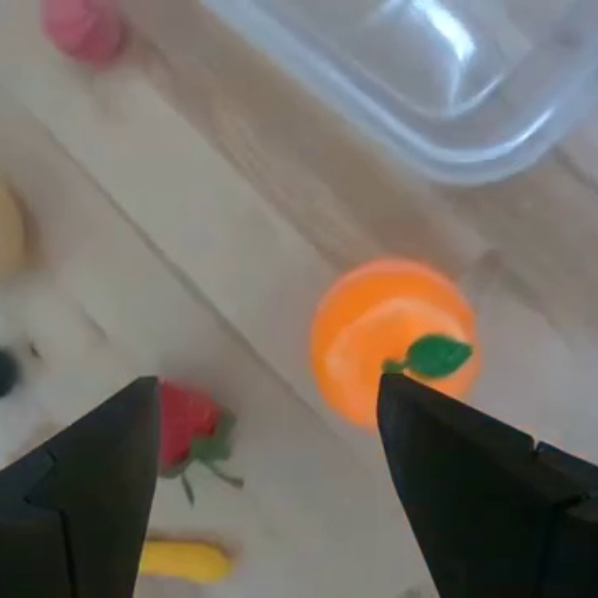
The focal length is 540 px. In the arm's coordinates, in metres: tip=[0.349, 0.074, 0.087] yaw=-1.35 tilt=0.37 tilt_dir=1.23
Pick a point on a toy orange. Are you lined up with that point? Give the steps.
Toy orange: pixel (392, 318)
Spot straight below the gripper: (315, 333)
Offset right in the image ≈ 0.022 m
Offset up in the image ≈ 0.007 m
Image right, in the arm's axes = (cos(yaw), sin(yaw)) = (cos(-1.35), sin(-1.35)) = (0.219, -0.976)
Image up, in the arm's axes = (-sin(yaw), cos(yaw)) = (0.976, 0.219)
Move = offset right * image right + offset up * image up = 0.022 * (0.219, -0.976) + 0.007 * (0.976, 0.219) = (0.012, -0.020) m
New position = tip + move = (0.349, 0.074) + (0.012, -0.020) = (0.361, 0.054) m
Distance to move = sqrt(0.012^2 + (-0.020)^2) = 0.023 m
Lined up (within 0.02 m)? 0.023 >= 0.02, so no
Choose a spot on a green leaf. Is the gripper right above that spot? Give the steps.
Green leaf: pixel (441, 354)
Spot straight below the gripper: (315, 333)
Offset right in the image ≈ 0.036 m
Offset up in the image ≈ -0.003 m
Image right, in the arm's axes = (cos(yaw), sin(yaw)) = (cos(-1.35), sin(-1.35)) = (0.219, -0.976)
Image up, in the arm's axes = (-sin(yaw), cos(yaw)) = (0.976, 0.219)
Move = offset right * image right + offset up * image up = 0.036 * (0.219, -0.976) + (-0.003) * (0.976, 0.219) = (0.005, -0.036) m
New position = tip + move = (0.349, 0.074) + (0.005, -0.036) = (0.354, 0.038) m
Distance to move = sqrt(0.005^2 + (-0.036)^2) = 0.036 m
Lined up (within 0.02 m)? 0.036 >= 0.02, so no
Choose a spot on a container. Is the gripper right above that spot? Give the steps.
Container: pixel (462, 80)
Spot straight below the gripper: (315, 333)
Offset right in the image ≈ 0.041 m
Offset up in the image ≈ 0.080 m
Image right, in the arm's axes = (cos(yaw), sin(yaw)) = (cos(-1.35), sin(-1.35)) = (0.219, -0.976)
Image up, in the arm's axes = (-sin(yaw), cos(yaw)) = (0.976, 0.219)
Move = offset right * image right + offset up * image up = 0.041 * (0.219, -0.976) + 0.080 * (0.976, 0.219) = (0.087, -0.022) m
New position = tip + move = (0.349, 0.074) + (0.087, -0.022) = (0.436, 0.052) m
Distance to move = sqrt(0.087^2 + (-0.022)^2) = 0.090 m
Lined up (within 0.02 m)? 0.090 >= 0.02, so no
